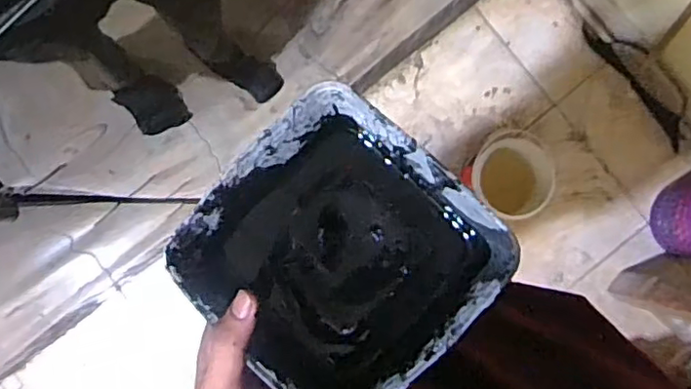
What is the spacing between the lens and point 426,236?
0.412 m

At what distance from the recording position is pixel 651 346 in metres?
1.534

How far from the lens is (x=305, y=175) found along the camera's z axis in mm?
427

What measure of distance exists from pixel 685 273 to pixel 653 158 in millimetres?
308

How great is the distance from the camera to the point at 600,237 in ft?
5.230

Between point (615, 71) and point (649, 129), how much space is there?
17.5cm

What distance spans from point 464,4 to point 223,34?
61.3cm

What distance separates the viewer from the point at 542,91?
5.314ft

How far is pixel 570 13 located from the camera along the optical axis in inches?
64.06

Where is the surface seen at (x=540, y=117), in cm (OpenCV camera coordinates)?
(50.0, -19.8, 161.5)

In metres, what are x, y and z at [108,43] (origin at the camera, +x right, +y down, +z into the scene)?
(-0.483, -0.308, 1.249)

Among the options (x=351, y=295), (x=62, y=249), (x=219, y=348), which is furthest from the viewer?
(x=62, y=249)

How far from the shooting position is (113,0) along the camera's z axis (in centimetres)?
121.6

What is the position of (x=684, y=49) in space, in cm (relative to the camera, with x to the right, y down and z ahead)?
(77.3, -33.1, 144.9)

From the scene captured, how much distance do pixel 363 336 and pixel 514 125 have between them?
4.259 ft

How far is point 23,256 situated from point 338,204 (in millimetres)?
1291

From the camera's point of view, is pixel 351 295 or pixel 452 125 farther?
pixel 452 125

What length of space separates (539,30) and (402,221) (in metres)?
1.381

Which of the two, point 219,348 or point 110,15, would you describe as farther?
point 110,15

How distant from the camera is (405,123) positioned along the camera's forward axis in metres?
1.617

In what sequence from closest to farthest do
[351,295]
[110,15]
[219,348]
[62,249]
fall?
[219,348], [351,295], [110,15], [62,249]

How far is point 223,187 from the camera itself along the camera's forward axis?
369mm
